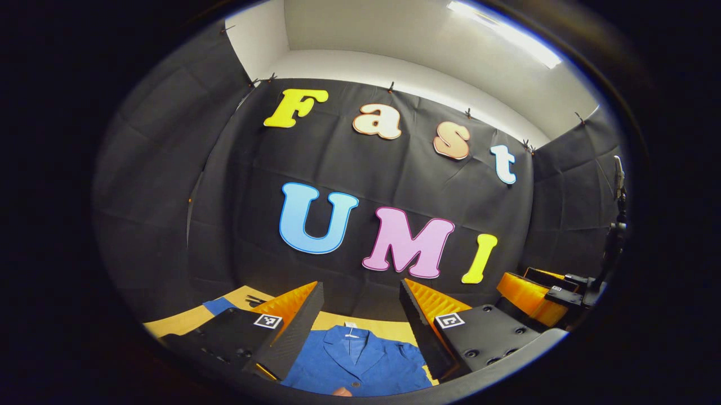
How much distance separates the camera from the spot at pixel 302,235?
About 28.1 inches from the camera.
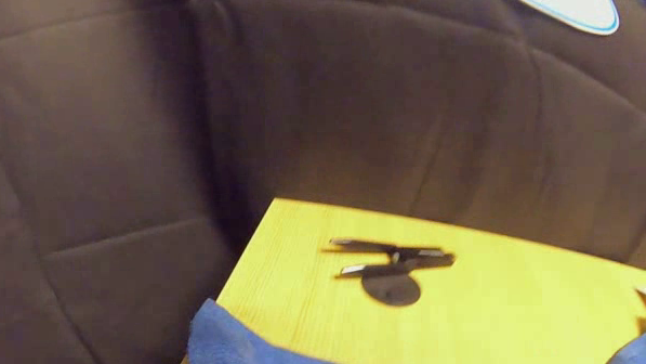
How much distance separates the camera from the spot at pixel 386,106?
About 13.0 inches from the camera.
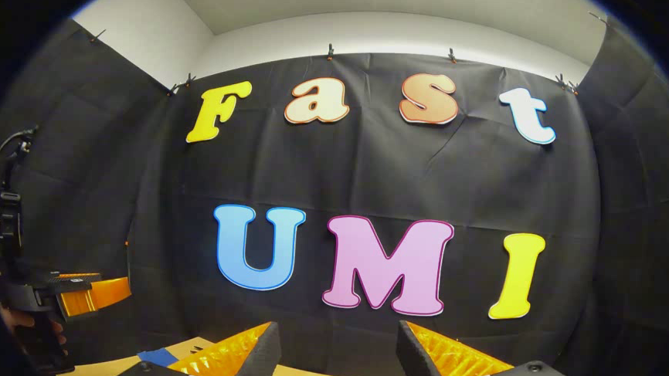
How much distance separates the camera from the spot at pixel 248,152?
About 32.8 inches from the camera.
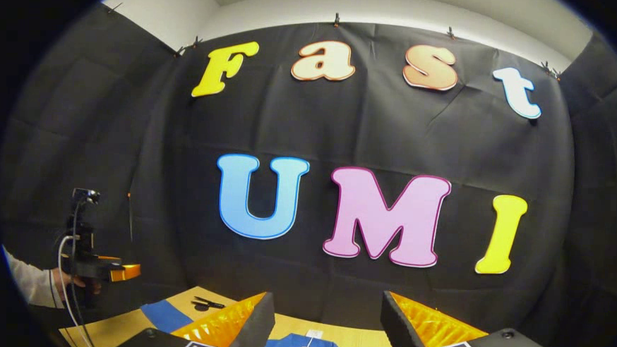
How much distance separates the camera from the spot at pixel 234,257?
About 28.5 inches from the camera.
